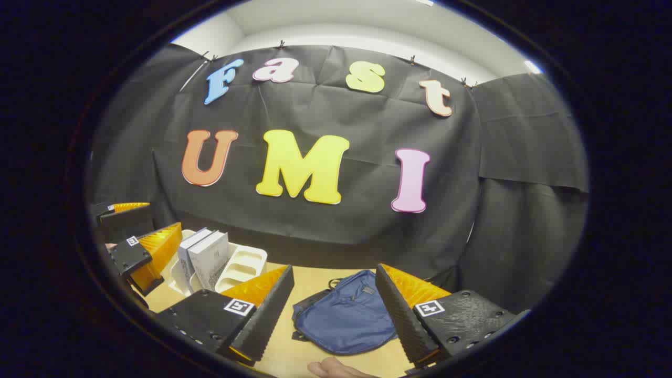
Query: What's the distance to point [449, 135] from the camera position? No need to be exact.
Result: 65 centimetres
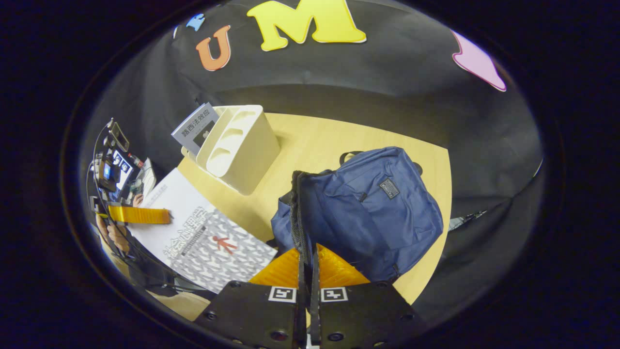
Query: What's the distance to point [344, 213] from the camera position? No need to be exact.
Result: 32 centimetres
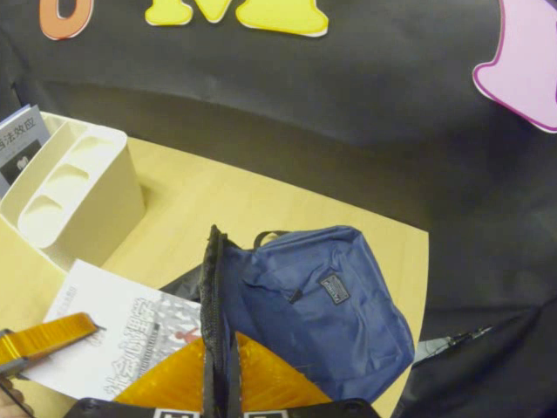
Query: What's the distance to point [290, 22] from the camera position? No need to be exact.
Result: 37 centimetres
